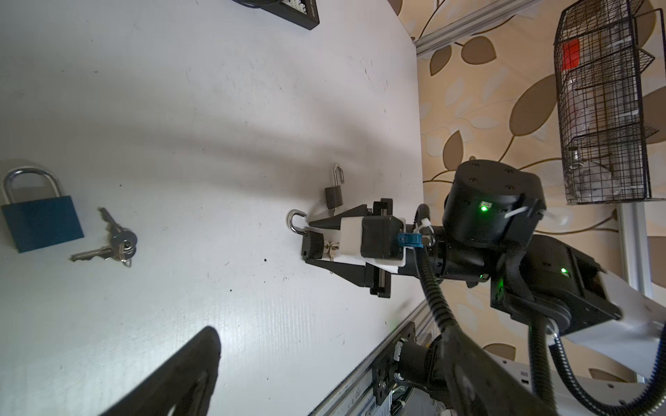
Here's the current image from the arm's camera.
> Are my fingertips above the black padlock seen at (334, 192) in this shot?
no
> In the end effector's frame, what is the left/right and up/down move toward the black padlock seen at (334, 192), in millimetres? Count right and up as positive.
[6, -43]
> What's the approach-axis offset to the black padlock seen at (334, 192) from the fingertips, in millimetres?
243
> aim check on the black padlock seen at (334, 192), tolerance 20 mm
no
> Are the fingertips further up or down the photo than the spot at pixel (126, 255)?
down
